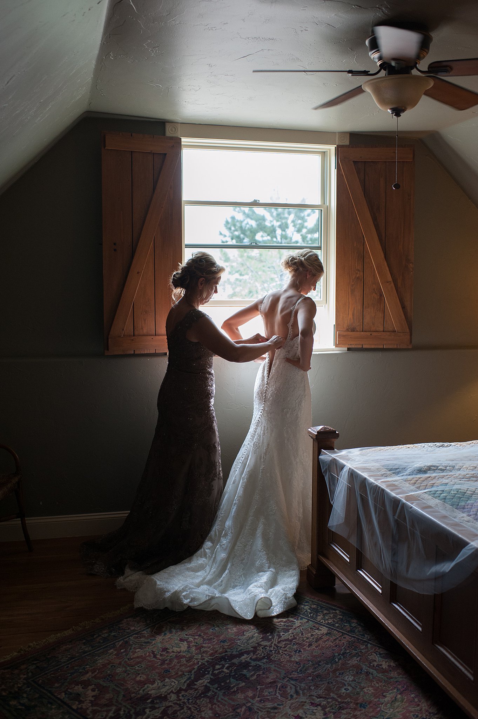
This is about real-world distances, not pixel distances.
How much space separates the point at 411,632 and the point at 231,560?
1.15 metres

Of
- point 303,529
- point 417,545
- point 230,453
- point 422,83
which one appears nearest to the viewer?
point 417,545

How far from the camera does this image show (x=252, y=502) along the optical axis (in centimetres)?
321

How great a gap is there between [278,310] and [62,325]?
1454mm

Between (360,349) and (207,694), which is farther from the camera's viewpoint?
(360,349)

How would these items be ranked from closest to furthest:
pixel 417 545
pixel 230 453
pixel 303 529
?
pixel 417 545
pixel 303 529
pixel 230 453

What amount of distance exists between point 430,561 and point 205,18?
93.2 inches

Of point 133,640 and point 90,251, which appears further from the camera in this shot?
point 90,251

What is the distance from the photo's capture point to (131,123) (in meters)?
3.81

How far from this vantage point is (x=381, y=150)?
4.09m

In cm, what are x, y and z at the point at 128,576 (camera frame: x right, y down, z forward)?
(-60, 118, 308)

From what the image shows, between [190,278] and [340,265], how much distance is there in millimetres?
1317

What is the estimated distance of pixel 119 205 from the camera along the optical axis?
12.2 feet

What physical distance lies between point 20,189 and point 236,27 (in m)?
1.83

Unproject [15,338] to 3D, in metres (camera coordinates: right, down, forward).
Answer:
(-1.47, -0.14, 3.72)

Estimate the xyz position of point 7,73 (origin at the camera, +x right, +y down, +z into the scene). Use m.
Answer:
(-0.84, -1.04, 2.06)

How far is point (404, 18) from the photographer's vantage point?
97.5 inches

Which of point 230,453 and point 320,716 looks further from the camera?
point 230,453

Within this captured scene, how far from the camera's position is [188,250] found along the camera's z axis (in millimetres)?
4070

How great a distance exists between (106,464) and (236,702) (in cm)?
203

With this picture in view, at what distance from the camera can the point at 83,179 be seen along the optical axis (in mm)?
3738

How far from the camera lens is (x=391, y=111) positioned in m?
2.60

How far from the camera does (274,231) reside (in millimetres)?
4172
